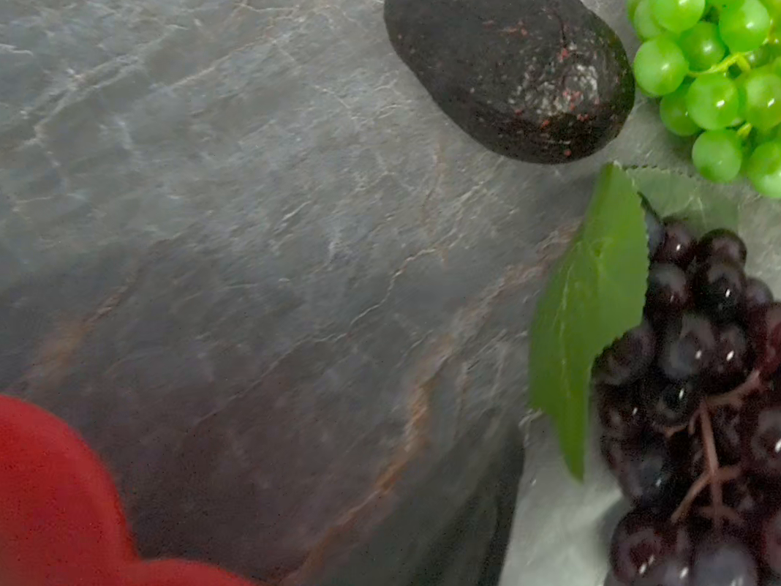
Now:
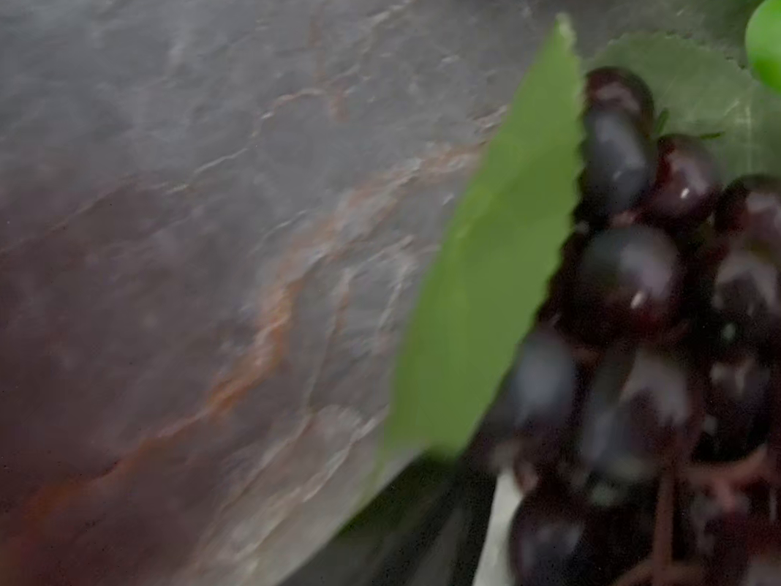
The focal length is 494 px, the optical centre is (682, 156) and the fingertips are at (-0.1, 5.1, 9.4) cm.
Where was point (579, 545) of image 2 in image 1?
[663, 465]
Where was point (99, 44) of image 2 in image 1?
[277, 253]
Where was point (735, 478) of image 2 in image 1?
[740, 393]
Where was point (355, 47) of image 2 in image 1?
[452, 217]
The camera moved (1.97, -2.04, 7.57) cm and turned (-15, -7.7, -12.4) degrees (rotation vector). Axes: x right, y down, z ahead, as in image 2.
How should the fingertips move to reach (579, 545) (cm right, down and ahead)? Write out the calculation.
Match in image 1: (663, 465)
Lens distortion: small
Corrected for the turn = (663, 465) rotated by (15, 7.7, 12.4) degrees = (682, 304)
Parallax in y = 304 - 545 = -241 px
Pixels from centre = 304 - 156 = 148 px
Depth = (focal length * move down - pixels from centre * move ahead) / parallax = (494 * (-2.04) - 148 * 7.57) / (-241) = (-1007.76 - 1120.36) / (-241) = -2128.12 / (-241) = 8.8 cm
Right of the camera ≈ -1.9 cm
Down from the camera ≈ 6.5 cm
Offset = (right, down, depth) - fingertips = (-1.9, 6.5, 8.8) - (-0.1, 5.1, 9.4) = (-1.8, 1.4, -0.6) cm
Between the fingers? maybe
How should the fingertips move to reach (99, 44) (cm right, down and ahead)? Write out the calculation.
Match in image 1: (277, 253)
Lens distortion: small
Corrected for the turn = (277, 253) rotated by (15, 7.7, 12.4) degrees = (379, 46)
Parallax in x = 379 - 99 = 280 px
Pixels from centre = 379 - 682 = -303 px
Depth = (focal length * move right - pixels from centre * move ahead) / parallax = (494 * 1.97 - (-303) * 7.57) / 280 = (973.18 - (-2293.71)) / 280 = 3266.89 / 280 = 11.7 cm
Right of the camera ≈ -13.9 cm
Down from the camera ≈ -2.5 cm
Offset = (right, down, depth) - fingertips = (-13.9, -2.5, 11.7) - (-0.1, 5.1, 9.4) = (-13.8, -7.6, 2.3) cm
Between the fingers? no
